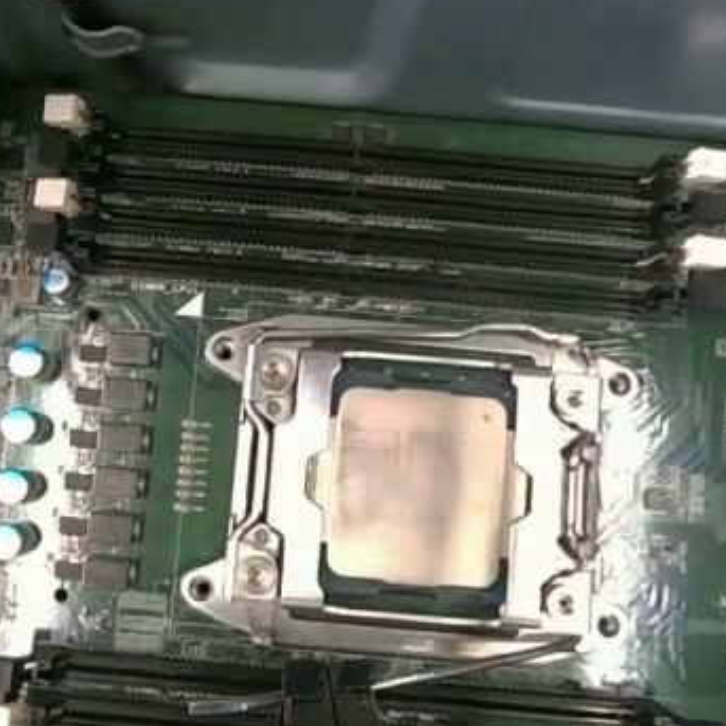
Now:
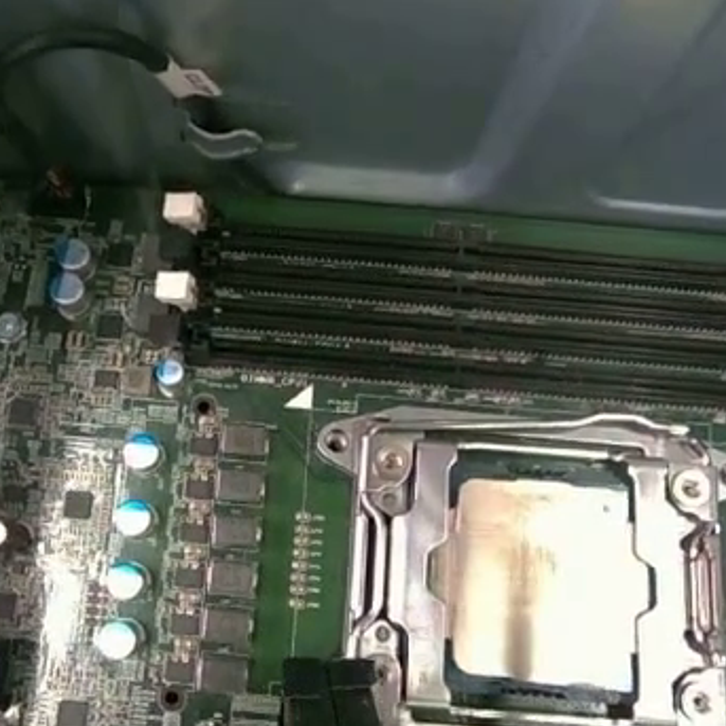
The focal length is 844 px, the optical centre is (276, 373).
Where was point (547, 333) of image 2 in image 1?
[442, 239]
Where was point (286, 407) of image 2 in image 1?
[177, 314]
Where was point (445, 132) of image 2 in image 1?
[331, 28]
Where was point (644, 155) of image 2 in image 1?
[538, 53]
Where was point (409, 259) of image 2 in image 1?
[304, 162]
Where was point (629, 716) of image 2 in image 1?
[496, 616]
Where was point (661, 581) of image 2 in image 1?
[538, 488]
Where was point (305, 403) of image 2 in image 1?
[196, 310]
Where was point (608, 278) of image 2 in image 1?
[509, 181]
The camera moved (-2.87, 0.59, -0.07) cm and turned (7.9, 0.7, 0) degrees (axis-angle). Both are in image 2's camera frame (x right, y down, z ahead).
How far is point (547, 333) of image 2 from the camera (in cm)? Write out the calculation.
Match in image 1: (442, 239)
Lens distortion: small
With the camera's turn undone = (442, 239) rotated by (-7.9, -0.7, 0) degrees = (429, 357)
Parallax in x = 429 - 547 = -118 px
Pixels from centre = 429 - 276 = 153 px
Depth = (focal length × move right - pixels from centre × move ahead) / parallax = (844 × (-2.87) - 153 × (-0.07)) / (-118) = (-2422.28 - (-10.71)) / (-118) = -2411.57 / (-118) = 20.4 cm
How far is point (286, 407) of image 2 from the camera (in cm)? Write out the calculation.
Match in image 1: (177, 314)
Lens distortion: small
With the camera's turn undone = (177, 314) rotated by (-7.9, -0.7, 0) degrees = (167, 431)
Parallax in x = 167 - 286 = -119 px
Pixels from centre = 167 - 276 = -109 px
Depth = (focal length × move right - pixels from centre × move ahead) / parallax = (844 × (-2.87) - (-109) × (-0.07)) / (-119) = (-2422.28 - 7.63) / (-119) = -2429.91 / (-119) = 20.4 cm
